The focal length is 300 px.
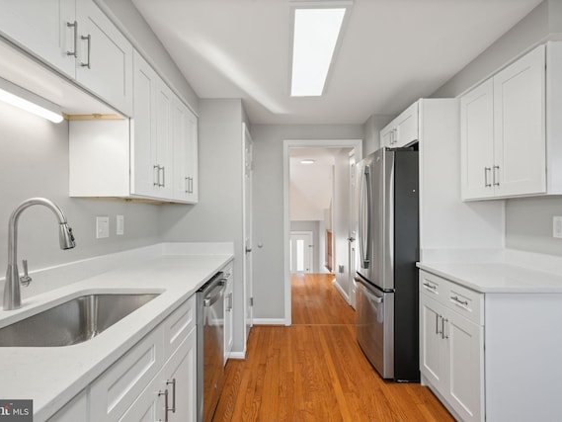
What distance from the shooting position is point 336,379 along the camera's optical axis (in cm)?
238

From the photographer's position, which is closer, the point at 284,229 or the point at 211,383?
the point at 211,383

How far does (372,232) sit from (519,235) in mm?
1004

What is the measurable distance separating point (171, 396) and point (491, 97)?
253cm

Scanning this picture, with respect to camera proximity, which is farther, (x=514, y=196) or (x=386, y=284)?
(x=386, y=284)

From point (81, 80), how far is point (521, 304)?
91.1 inches

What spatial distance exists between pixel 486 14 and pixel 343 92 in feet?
3.95

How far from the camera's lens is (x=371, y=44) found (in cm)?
200

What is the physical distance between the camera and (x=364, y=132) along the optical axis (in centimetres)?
371

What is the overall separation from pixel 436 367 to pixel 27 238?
250 centimetres

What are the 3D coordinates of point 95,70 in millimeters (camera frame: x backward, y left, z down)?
(-1260, 776, -586)

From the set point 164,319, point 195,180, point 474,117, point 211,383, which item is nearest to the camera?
point 164,319

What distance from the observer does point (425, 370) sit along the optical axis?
2.24m

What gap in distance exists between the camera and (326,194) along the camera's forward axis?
7.20m

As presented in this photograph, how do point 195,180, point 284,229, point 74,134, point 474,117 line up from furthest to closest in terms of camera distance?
point 284,229 → point 195,180 → point 474,117 → point 74,134

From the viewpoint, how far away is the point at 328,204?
24.6 feet

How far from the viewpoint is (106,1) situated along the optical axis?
4.44ft

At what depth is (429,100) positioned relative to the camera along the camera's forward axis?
7.77ft

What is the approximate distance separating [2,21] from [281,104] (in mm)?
2393

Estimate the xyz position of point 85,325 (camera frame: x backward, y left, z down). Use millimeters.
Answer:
(-1428, 926, 543)

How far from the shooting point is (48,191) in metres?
1.42

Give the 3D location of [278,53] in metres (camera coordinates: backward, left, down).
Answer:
(-2.08, 0.02, -1.08)
